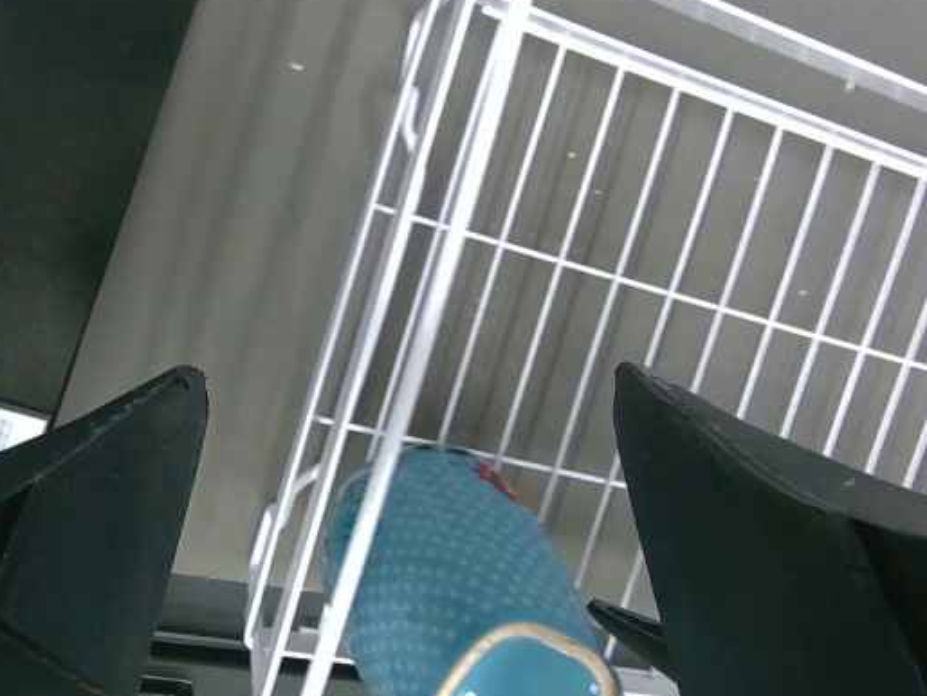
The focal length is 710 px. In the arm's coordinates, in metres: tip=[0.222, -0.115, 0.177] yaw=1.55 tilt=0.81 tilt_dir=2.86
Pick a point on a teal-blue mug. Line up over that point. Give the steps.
Teal-blue mug: pixel (468, 631)
Spot straight below the gripper: (313, 301)
Gap right in the image ~ 0.024 m
Gap up in the image ~ -0.078 m
Image right, in the arm's axes = (cos(yaw), sin(yaw)) = (cos(1.55), sin(1.55)) = (0.021, 1.000)
Image up, in the arm's axes = (-sin(yaw), cos(yaw)) = (-1.000, 0.021)
Move = gap right * image right + gap up * image up = 0.024 * (0.021, 1.000) + (-0.078) * (-1.000, 0.021) = (0.079, 0.022) m
Target = tip + move = (0.222, -0.115) + (0.079, 0.022) = (0.301, -0.093) m
Length of the move = sqrt(0.079**2 + 0.022**2) = 0.082 m
Lined up already (within 0.02 m)? 0.082 >= 0.02, so no
